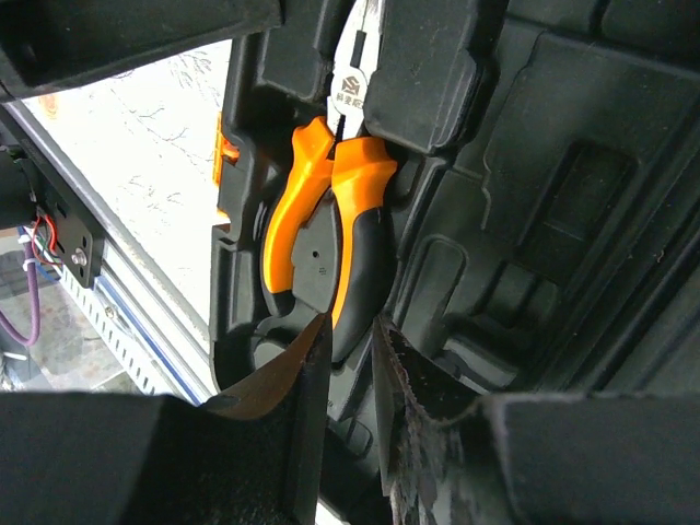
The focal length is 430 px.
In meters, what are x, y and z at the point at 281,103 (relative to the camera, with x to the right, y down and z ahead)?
(-0.028, -0.065, 0.168)

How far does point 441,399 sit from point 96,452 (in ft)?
0.183

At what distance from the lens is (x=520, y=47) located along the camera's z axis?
0.362 feet

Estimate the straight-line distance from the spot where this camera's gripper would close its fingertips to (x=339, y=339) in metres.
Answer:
0.026

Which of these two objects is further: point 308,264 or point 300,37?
point 308,264

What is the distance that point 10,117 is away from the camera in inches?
13.98

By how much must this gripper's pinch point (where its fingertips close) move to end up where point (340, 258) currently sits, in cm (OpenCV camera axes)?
(-0.4, -2.2, 1.5)

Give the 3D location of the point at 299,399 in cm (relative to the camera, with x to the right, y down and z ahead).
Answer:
(-1.0, 2.3, 7.4)

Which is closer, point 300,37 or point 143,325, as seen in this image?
point 300,37

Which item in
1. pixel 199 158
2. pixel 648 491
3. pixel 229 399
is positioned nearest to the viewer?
pixel 648 491

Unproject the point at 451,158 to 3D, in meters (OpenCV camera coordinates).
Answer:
(0.031, -0.034, 0.134)

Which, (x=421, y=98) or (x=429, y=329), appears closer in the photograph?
(x=421, y=98)

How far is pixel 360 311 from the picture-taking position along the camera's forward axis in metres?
0.166

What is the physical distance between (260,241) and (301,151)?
4.6 cm

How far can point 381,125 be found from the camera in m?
0.132

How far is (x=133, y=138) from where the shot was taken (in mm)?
264

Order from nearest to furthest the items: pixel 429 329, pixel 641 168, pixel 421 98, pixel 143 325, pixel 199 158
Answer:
pixel 641 168 → pixel 421 98 → pixel 429 329 → pixel 199 158 → pixel 143 325

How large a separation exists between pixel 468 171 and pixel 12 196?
368 mm

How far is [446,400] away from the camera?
74 mm

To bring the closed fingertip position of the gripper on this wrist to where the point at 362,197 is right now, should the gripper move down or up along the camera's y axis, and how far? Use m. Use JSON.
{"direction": "up", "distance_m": 0.043}

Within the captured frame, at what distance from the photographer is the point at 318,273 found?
0.172 m

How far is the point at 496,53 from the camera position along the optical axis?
4.53 inches

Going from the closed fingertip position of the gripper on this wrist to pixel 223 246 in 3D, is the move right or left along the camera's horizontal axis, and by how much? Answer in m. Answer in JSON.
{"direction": "left", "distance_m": 0.058}

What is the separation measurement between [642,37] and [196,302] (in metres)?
0.259

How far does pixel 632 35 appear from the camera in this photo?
9.6cm

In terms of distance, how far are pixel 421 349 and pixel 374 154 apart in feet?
0.240

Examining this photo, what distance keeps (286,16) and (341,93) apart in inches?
1.17
